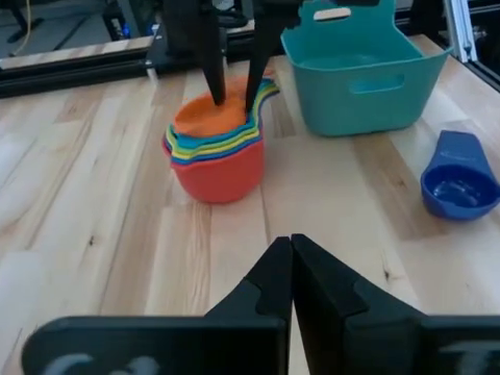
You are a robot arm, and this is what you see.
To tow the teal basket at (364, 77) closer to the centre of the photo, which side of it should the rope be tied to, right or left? left
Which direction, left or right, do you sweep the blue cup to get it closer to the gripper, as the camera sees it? left
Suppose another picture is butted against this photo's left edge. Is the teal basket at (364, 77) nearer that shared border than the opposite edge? no
